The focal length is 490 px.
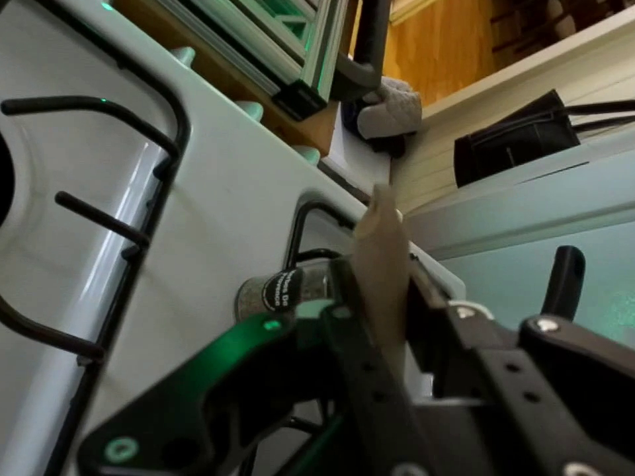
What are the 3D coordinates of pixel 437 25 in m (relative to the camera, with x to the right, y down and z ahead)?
(0.696, -1.246, 2.902)

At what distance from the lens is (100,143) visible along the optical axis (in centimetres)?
28.0

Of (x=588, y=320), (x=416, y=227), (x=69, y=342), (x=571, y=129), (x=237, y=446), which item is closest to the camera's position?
(x=237, y=446)

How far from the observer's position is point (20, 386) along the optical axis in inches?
8.71

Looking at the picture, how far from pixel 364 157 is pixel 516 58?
2262 millimetres

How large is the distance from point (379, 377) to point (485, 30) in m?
3.86

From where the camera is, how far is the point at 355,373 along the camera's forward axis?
9.5cm

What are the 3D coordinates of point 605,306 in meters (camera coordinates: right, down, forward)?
(0.291, 0.070, 0.514)

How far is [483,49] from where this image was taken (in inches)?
132.38

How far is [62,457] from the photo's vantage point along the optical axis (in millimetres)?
209

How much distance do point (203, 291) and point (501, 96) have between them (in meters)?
1.66

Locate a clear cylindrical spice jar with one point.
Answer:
(281, 291)

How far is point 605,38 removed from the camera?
1513 millimetres

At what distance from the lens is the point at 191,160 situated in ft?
0.98

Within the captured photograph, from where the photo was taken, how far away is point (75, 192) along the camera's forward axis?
262 mm

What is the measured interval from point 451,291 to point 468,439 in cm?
42.4

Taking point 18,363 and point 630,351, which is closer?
point 630,351

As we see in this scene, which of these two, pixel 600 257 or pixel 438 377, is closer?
pixel 438 377
